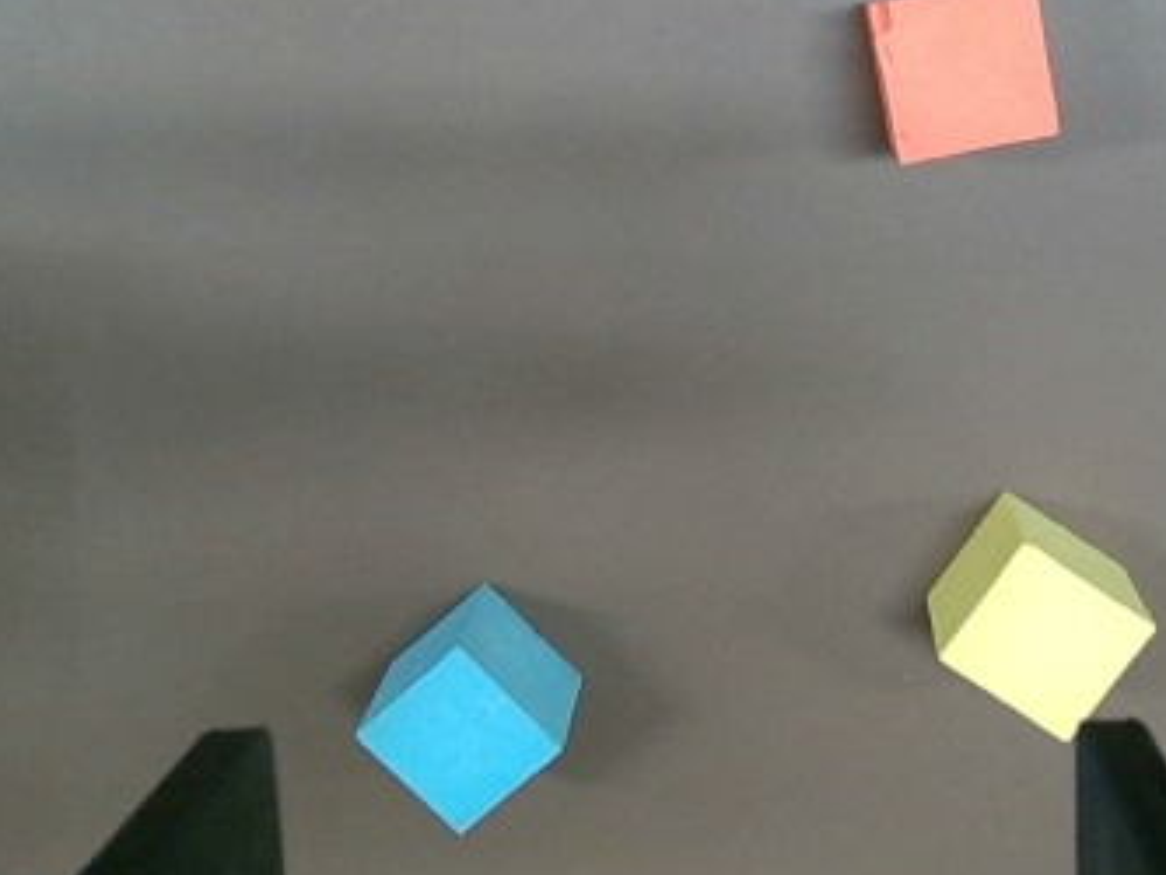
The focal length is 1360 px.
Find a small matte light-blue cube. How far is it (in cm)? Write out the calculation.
Pixel: (470, 712)
Edges: (404, 780), (545, 639)
Span in pixels = √((545 - 404)² + (780 - 639)²) = 199 px
True span ≈ 7.8 cm
Distance = focal length · true span / span in pixels = 1360 · 7.8 / 199 = 53.3 cm
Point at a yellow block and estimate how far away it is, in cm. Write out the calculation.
Pixel: (1038, 617)
Edges: (954, 562), (1120, 673)
Span in pixels = √((1120 - 954)² + (673 - 562)²) = 200 px
True span ≈ 7.8 cm
Distance = focal length · true span / span in pixels = 1360 · 7.8 / 200 = 53.0 cm
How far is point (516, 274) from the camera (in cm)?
56.5
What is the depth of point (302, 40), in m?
0.55
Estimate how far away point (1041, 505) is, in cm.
57.8
